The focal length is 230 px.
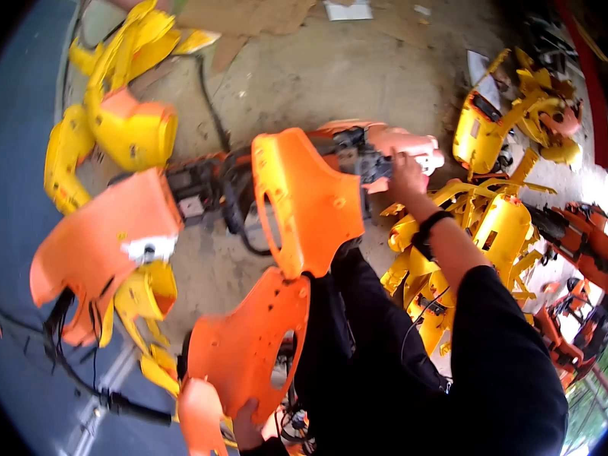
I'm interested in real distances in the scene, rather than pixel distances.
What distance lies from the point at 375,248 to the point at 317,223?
0.756m

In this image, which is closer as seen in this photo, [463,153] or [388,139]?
[388,139]

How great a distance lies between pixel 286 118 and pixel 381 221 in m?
0.666

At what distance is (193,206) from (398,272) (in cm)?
87.0

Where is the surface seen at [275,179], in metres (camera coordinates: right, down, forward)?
(-0.051, -0.087, 0.412)

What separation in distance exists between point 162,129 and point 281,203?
0.690 meters

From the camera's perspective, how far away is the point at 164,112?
0.729 metres

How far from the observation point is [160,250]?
1.582 ft

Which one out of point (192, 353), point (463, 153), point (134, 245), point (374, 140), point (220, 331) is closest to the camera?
point (192, 353)

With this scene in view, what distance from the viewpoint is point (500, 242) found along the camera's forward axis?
32.06 inches

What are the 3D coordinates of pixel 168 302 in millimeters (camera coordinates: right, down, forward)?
(-786, 427, 1129)

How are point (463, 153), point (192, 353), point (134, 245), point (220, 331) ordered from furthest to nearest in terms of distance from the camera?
point (463, 153) > point (134, 245) > point (220, 331) > point (192, 353)

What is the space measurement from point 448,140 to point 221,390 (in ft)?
4.173

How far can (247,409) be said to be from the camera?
1.093ft

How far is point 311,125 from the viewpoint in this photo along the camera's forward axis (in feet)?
3.204

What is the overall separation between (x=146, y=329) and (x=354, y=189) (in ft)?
5.961

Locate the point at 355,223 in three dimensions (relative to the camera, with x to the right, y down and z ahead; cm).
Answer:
(9.8, -0.9, 43.4)

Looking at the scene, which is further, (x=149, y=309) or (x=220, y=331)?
(x=149, y=309)

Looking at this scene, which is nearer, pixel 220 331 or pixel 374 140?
pixel 220 331

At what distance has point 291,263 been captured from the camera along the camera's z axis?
1.567 ft

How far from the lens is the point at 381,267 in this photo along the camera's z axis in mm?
1134

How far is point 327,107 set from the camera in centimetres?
92.3

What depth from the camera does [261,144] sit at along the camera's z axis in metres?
0.347
